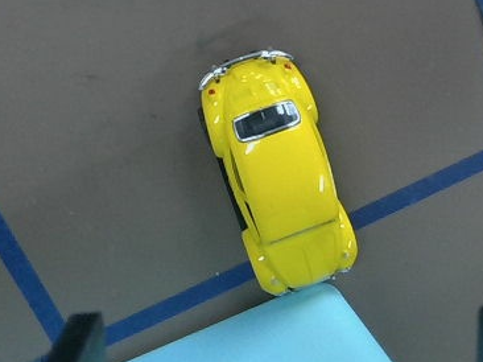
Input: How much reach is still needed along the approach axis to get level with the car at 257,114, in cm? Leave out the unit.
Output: 8.4
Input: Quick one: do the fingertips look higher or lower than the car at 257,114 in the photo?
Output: lower
